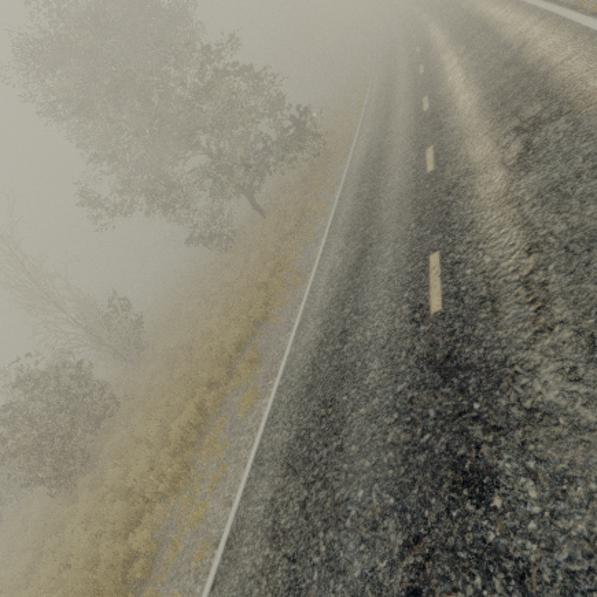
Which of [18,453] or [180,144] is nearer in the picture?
[18,453]

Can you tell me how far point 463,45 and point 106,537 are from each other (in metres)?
18.9

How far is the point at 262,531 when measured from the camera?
18.8ft

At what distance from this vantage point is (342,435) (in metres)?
5.86

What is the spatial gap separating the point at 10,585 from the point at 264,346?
9.70m

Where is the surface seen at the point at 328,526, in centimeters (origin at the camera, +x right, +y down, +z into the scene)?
(30, 249, 493)

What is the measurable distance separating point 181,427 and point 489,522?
816 centimetres

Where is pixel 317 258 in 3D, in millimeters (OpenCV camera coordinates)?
(464, -1100, 12236)

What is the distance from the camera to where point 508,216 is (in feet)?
21.7

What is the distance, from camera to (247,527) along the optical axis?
607cm

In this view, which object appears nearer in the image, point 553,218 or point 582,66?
point 553,218

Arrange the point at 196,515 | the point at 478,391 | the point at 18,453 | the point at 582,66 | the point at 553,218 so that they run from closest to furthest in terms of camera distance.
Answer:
the point at 478,391, the point at 553,218, the point at 196,515, the point at 582,66, the point at 18,453

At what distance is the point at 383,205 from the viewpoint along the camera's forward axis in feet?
35.7

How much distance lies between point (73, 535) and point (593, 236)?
12.9m

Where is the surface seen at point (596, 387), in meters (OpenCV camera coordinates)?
(2.39, 0.72, 3.93)

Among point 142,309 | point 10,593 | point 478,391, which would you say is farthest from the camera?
point 142,309

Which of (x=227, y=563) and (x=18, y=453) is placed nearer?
(x=227, y=563)

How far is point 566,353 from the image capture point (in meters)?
4.36

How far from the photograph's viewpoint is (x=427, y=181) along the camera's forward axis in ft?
32.0

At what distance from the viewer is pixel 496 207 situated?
23.0 feet

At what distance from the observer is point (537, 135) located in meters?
7.72

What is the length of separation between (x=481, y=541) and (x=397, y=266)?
16.5 feet
